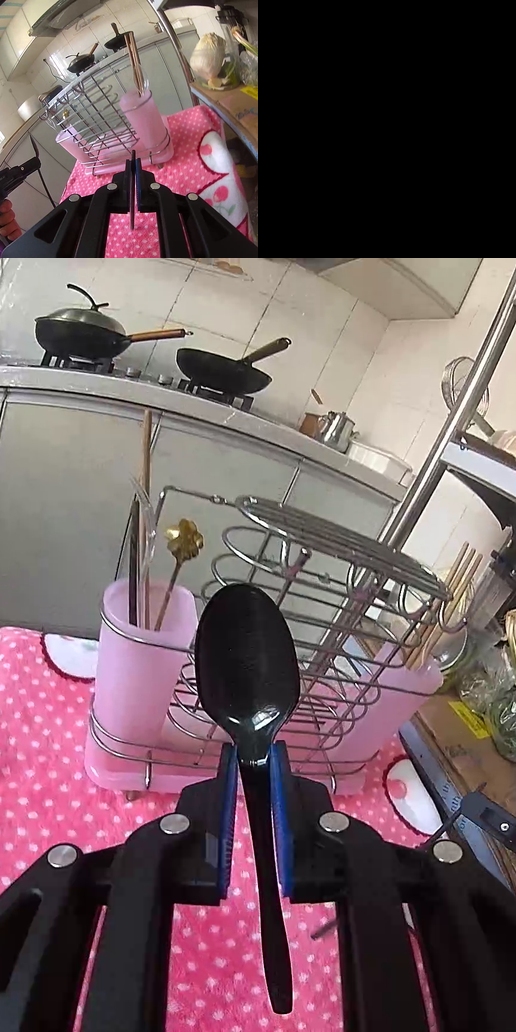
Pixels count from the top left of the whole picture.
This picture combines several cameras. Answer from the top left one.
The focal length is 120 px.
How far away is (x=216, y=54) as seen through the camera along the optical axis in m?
0.256

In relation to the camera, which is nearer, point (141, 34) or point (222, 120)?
point (222, 120)

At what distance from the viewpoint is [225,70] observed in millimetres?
267

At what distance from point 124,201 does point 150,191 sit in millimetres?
19

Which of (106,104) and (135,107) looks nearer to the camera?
(135,107)

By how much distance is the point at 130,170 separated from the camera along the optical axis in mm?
102

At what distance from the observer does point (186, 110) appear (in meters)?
0.350

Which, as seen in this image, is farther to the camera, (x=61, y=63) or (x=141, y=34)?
(x=61, y=63)

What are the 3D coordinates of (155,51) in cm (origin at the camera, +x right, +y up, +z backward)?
(19.9, 58.7, -77.5)

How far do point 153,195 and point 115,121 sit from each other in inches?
42.42

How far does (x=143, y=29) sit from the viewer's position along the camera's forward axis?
1.065 metres

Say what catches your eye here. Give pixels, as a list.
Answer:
- thin dark utensil (132,208)
- rack (92,123)

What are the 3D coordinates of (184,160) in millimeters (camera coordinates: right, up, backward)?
(123, -70, -248)

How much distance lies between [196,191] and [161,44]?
94.9 centimetres

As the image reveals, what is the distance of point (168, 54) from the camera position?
0.779 m

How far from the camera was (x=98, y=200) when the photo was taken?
0.064m

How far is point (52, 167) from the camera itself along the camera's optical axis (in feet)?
2.931

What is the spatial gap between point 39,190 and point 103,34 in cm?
170.0
